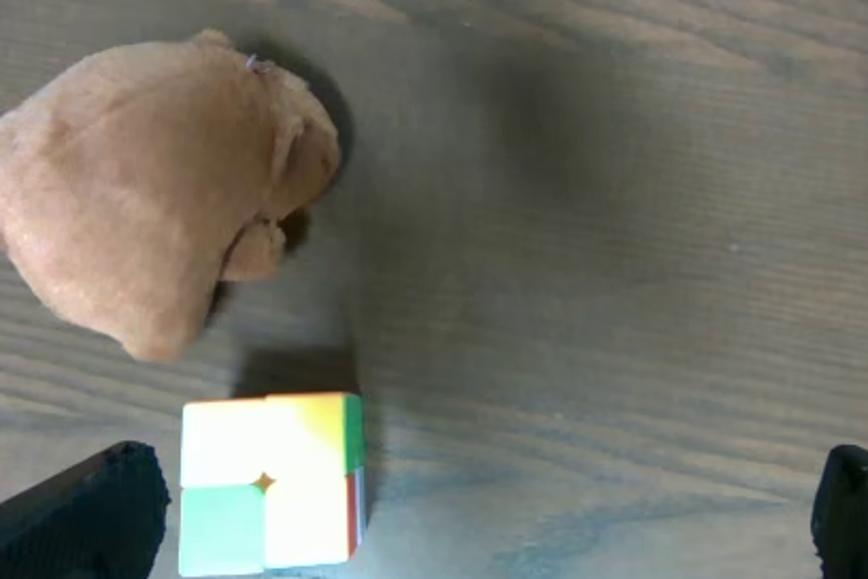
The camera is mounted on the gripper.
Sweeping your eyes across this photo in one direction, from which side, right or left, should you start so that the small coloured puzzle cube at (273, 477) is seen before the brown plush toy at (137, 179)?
right
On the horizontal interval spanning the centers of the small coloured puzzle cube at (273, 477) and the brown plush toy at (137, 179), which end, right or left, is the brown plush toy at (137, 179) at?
left
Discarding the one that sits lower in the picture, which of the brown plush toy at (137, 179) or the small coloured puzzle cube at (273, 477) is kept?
the brown plush toy
